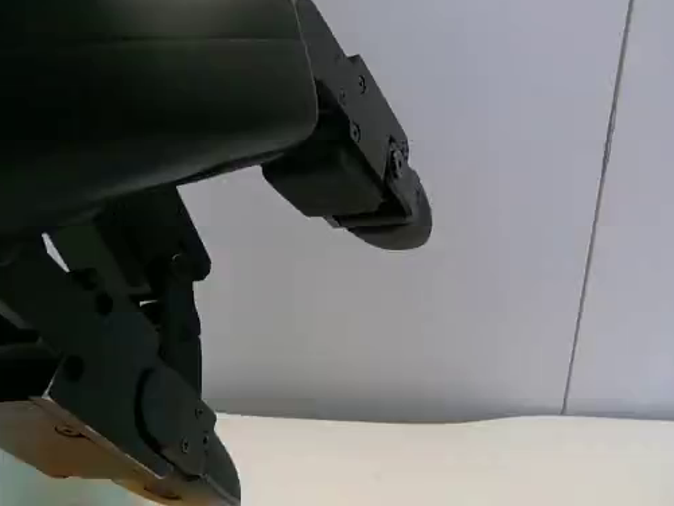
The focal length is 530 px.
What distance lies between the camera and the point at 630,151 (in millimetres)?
479

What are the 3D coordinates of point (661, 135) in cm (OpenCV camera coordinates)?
(28.8, -10.5, 47.8)

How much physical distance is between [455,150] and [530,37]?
0.369 feet

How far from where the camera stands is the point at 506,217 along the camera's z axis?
484 millimetres

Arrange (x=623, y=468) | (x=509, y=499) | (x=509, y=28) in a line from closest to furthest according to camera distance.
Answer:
1. (x=509, y=499)
2. (x=623, y=468)
3. (x=509, y=28)

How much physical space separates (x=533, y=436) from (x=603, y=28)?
1.173 feet

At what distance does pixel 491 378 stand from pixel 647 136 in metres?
0.261

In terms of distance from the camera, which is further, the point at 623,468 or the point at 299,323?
the point at 299,323

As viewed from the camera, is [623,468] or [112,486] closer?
[112,486]

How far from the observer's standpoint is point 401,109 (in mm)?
464

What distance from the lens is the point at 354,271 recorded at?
19.15 inches

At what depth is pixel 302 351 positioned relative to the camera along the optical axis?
496mm

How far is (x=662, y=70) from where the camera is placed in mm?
468

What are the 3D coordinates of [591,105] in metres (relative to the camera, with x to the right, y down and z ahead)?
(0.222, -0.129, 0.470)

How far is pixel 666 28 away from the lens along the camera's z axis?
0.462 m

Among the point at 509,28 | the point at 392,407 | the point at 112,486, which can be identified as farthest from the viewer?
the point at 392,407

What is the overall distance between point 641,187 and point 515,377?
209 mm

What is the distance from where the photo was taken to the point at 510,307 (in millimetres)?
499

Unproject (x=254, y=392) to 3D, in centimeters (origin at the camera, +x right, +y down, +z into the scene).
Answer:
(-7.8, 13.3, 49.8)

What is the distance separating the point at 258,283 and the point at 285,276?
2.5 cm

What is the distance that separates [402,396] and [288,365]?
114mm

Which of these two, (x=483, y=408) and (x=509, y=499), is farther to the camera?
(x=483, y=408)

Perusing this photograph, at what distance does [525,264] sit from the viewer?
1.615 feet
